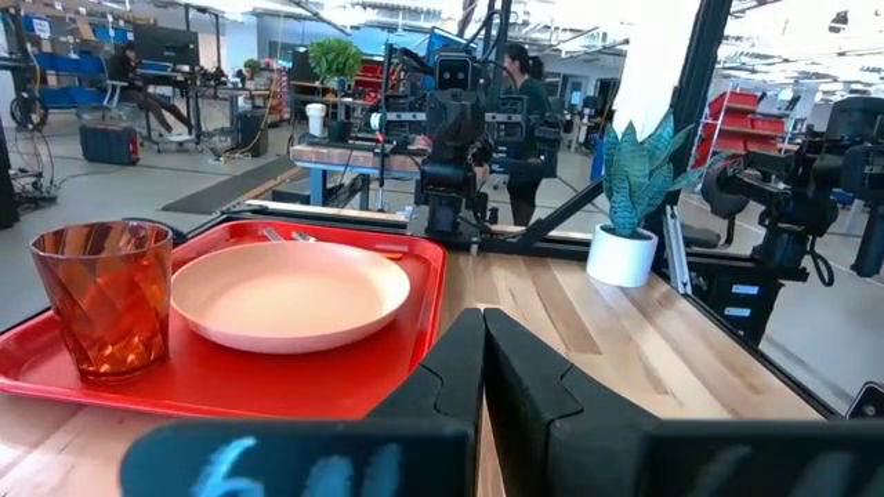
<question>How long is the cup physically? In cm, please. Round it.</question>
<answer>It's 13 cm long.</answer>
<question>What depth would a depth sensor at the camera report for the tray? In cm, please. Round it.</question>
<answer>37 cm.</answer>
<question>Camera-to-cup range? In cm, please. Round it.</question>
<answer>Looks like 32 cm.</answer>
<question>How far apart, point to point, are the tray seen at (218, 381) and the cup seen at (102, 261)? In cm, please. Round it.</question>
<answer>My estimate is 13 cm.</answer>
